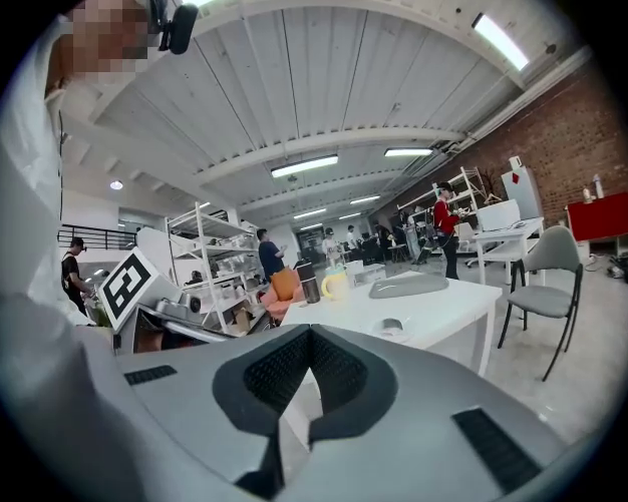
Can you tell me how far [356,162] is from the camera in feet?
10.62

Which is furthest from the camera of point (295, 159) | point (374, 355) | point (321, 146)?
point (295, 159)

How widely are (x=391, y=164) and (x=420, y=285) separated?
13.682ft

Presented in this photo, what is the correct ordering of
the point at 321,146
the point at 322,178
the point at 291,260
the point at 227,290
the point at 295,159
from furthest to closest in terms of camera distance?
the point at 291,260 → the point at 322,178 → the point at 295,159 → the point at 321,146 → the point at 227,290

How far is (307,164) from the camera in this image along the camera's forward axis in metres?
2.42

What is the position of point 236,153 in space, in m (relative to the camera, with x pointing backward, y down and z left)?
(-2.083, -1.609, 1.278)

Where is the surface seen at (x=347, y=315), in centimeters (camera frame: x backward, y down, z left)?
(-57.0, 25.6, -13.4)

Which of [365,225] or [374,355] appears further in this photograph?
[365,225]

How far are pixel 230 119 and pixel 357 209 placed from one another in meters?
4.39

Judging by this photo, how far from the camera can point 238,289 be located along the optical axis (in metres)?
2.22

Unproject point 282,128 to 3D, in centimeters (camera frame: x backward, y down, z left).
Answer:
(-184.6, -180.2, 46.0)

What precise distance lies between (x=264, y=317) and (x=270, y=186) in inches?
116.84

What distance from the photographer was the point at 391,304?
1.807 feet

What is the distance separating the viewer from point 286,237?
4.88 meters

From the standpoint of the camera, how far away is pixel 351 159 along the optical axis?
3.09 m

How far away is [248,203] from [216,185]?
130.7 cm

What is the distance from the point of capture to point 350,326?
1.584 feet

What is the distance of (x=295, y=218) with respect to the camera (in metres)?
4.91

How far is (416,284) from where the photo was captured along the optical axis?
63.8 centimetres

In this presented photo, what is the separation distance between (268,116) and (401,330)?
2.49m

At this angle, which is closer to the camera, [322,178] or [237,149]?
[237,149]

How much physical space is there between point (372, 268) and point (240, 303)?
254.6 centimetres

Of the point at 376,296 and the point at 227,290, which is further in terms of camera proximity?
the point at 227,290
